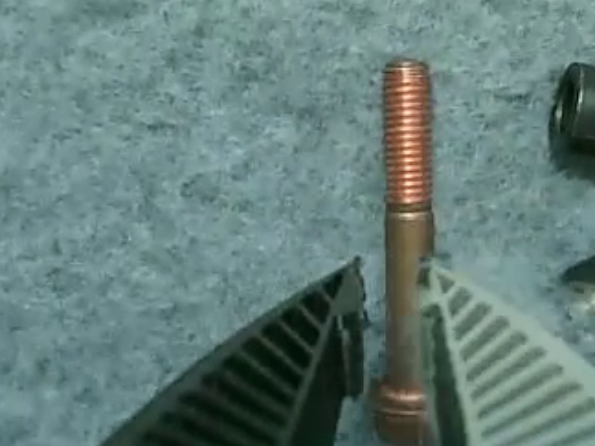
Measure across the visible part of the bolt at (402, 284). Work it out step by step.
True size: about 7.5 cm
Endpoints: (398, 444), (409, 61)
Size in pixels = sqrt((409 - 398)^2 + (444 - 61)^2) = 383 px
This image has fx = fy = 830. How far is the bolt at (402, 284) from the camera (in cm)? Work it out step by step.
Distance from the camera = focal length * true size / size in pixels = 830 * 7.5 / 383 = 16.3 cm
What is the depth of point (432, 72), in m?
0.16
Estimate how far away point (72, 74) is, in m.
0.16
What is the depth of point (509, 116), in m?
0.17
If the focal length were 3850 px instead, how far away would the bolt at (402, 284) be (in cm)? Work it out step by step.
Distance from the camera = focal length * true size / size in pixels = 3850 * 7.5 / 383 = 75.4 cm
